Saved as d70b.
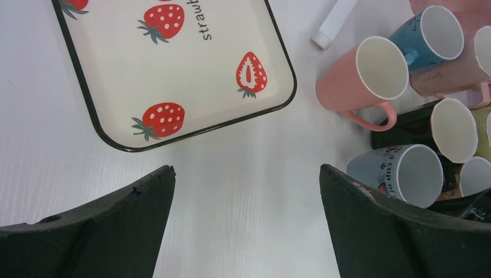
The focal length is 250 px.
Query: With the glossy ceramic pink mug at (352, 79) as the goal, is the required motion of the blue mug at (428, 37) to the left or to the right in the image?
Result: left
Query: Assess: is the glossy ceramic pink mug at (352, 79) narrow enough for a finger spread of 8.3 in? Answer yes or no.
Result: Yes.
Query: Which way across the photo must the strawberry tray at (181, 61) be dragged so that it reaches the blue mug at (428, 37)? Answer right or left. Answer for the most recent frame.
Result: right
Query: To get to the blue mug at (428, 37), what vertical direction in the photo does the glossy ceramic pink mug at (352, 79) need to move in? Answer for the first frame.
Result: up
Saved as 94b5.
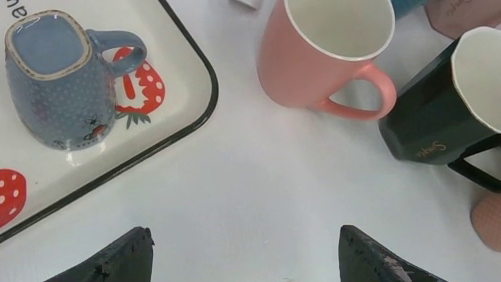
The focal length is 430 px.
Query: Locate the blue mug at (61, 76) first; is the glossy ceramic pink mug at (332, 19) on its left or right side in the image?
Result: right
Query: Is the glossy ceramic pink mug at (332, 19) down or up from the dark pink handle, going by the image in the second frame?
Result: up
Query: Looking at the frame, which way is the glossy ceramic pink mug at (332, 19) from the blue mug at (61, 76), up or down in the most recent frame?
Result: up
